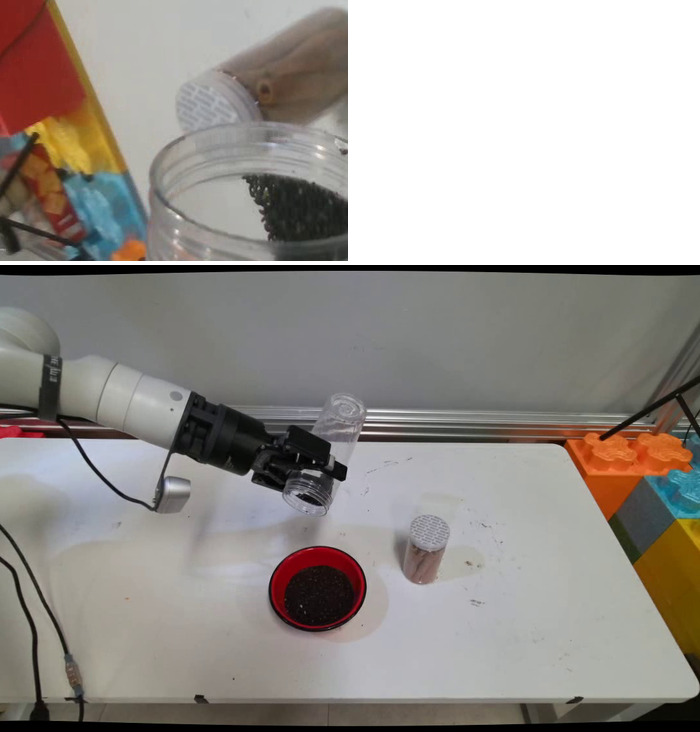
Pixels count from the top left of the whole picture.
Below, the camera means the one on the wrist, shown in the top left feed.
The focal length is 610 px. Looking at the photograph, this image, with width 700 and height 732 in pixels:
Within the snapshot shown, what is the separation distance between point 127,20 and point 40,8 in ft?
1.242

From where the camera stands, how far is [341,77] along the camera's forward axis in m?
0.393

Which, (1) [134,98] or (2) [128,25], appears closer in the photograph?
(2) [128,25]

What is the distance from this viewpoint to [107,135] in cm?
102.3

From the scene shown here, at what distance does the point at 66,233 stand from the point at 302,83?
34.38 inches

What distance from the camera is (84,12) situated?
0.679 metres

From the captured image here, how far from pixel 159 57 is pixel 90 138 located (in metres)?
0.445

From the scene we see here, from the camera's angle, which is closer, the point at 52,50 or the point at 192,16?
the point at 192,16

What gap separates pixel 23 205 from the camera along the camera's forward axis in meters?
1.190

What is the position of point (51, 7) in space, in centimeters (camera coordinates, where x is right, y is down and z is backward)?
(-19.0, -19.0, -96.1)

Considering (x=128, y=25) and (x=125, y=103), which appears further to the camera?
(x=125, y=103)

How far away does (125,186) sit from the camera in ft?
3.424

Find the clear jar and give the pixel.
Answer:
(272, 248)

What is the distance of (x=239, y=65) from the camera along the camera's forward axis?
14.69 inches

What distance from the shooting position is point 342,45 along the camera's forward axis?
393 millimetres

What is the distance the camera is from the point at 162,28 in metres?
0.578

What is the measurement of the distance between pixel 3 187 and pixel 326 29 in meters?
0.832

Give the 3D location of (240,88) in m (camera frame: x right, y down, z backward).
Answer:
(0.038, -0.024, -0.357)
